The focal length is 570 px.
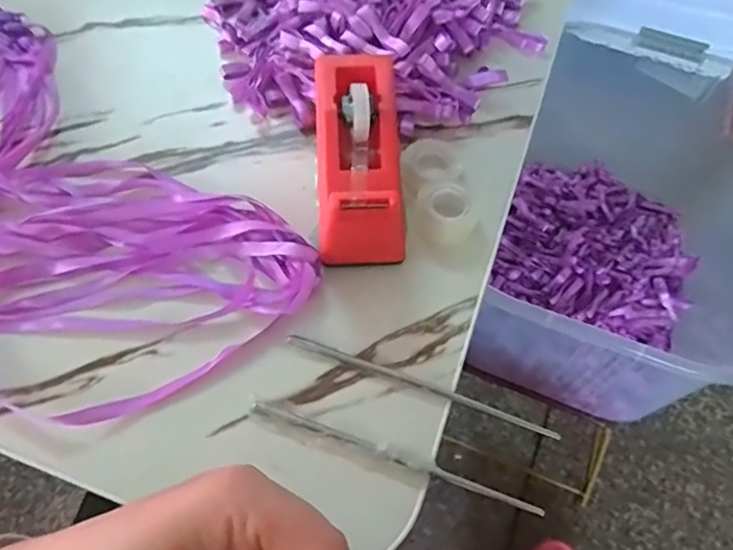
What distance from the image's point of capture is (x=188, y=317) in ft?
1.28

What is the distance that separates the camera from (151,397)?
14.17 inches

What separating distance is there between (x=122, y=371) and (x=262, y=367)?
0.300 ft

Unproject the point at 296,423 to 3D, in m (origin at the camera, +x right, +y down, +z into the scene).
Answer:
(-0.043, 0.092, 0.350)

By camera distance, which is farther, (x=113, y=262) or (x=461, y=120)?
(x=461, y=120)

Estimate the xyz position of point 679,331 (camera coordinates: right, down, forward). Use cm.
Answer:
(42.4, 7.6, 76.9)

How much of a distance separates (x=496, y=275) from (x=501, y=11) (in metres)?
0.35

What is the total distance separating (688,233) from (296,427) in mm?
780

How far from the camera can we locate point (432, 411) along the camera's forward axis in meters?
0.36

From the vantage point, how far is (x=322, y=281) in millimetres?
402

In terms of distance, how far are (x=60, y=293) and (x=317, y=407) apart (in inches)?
7.77

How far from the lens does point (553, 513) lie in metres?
1.03

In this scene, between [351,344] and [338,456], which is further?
[351,344]

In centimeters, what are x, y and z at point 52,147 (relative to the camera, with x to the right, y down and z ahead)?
(-25.5, -10.3, 46.1)

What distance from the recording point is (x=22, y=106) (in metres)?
0.48

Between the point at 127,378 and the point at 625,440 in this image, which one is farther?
the point at 625,440

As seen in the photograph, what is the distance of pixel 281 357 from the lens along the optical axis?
0.38 meters

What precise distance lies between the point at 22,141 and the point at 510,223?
0.64 m

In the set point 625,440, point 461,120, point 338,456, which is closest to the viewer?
point 338,456

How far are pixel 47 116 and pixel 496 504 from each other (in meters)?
0.94

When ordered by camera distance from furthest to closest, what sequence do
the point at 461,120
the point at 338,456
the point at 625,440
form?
the point at 625,440 > the point at 461,120 > the point at 338,456

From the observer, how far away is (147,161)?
1.507ft

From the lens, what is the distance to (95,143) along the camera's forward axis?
0.47 m
